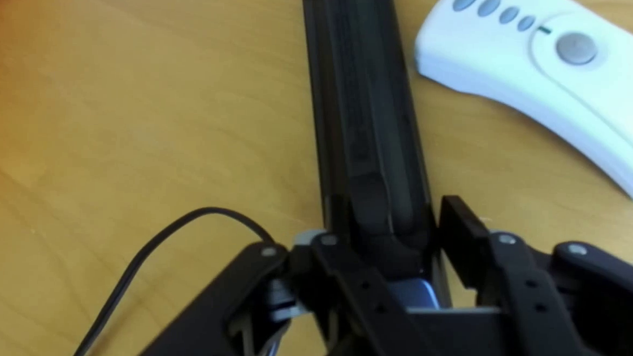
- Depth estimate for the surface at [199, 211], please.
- ~20.5 centimetres
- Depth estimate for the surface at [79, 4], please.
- ~27.1 centimetres
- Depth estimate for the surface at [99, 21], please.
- ~26.2 centimetres
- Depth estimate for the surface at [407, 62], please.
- ~21.2 centimetres
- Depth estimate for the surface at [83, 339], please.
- ~19.2 centimetres
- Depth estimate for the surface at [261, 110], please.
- ~21.8 centimetres
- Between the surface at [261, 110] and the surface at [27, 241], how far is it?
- ~14.7 centimetres
